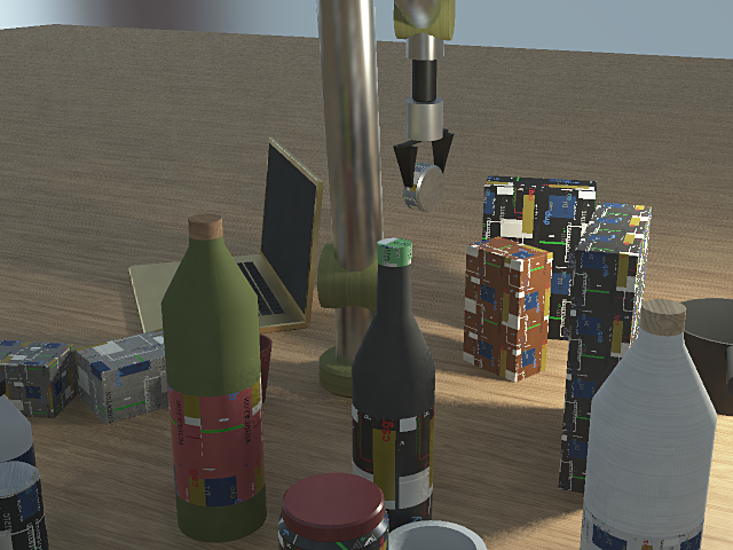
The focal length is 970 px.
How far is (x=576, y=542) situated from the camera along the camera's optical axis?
3.060ft

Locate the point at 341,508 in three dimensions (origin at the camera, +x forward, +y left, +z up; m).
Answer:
(0.740, 0.019, -0.177)

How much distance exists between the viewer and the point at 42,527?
817 mm

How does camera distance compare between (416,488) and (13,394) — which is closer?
(416,488)

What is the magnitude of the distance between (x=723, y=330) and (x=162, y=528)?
31.18 inches

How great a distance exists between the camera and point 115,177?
7.880ft

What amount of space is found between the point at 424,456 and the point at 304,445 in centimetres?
27.2

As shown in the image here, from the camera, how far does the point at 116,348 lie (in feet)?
3.994

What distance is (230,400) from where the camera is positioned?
89.7cm

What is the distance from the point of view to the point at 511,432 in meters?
1.145

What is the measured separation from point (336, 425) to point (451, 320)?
381mm

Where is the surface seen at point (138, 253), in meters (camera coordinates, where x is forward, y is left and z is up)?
(1.813, 0.422, 0.039)

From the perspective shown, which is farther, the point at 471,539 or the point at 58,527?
the point at 58,527

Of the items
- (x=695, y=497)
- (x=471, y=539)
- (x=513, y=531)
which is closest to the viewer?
(x=695, y=497)

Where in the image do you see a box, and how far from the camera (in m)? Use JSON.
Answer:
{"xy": [600, 320], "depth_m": 0.951}

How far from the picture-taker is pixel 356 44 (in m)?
1.058

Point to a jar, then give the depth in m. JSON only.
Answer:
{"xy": [333, 515], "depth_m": 0.731}

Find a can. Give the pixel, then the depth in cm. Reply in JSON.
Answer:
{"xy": [425, 188], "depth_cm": 168.8}

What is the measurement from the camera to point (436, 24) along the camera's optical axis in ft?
5.128

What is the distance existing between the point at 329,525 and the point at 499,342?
0.605 m
